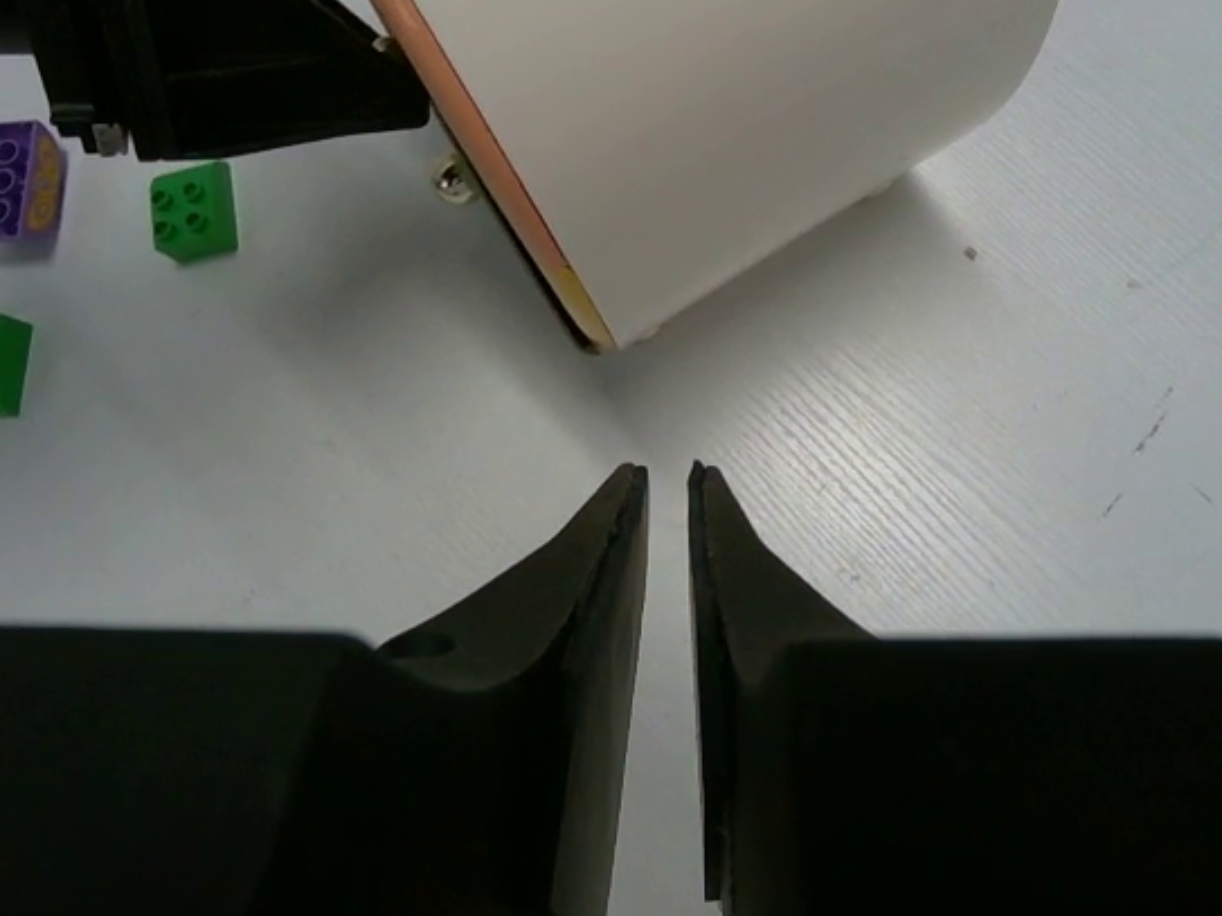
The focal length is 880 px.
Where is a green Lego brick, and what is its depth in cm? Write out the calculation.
Location: (192, 201)
Edges: (151, 219), (233, 208)
Apparent size = sqrt((233 - 151)**2 + (219 - 208)**2) = 83 px
True size ~ 3.8 cm
Depth = focal length * true size / apparent size = 880 * 3.8 / 83 = 40.3 cm
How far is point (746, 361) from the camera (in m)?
0.404
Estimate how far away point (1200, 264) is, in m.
0.396
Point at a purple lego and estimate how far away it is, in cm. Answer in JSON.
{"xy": [25, 163], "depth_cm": 44.0}
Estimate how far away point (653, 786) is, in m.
0.367
